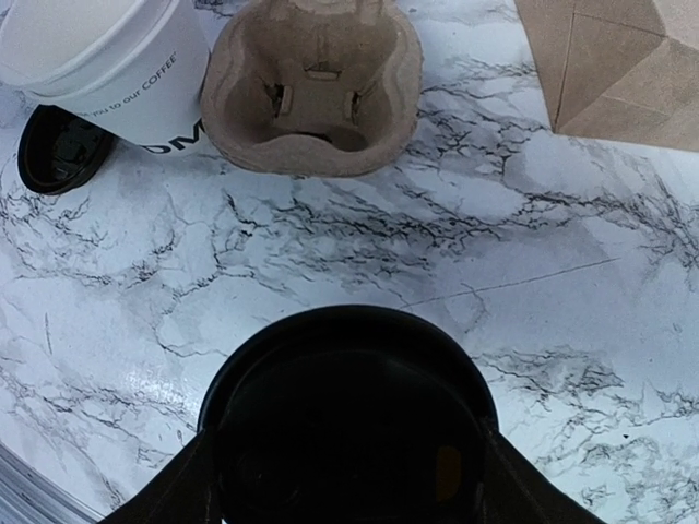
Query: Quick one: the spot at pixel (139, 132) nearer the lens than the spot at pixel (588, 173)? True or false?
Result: True
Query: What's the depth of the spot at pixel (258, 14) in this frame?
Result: 0.171 meters
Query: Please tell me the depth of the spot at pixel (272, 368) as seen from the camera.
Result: 0.092 meters
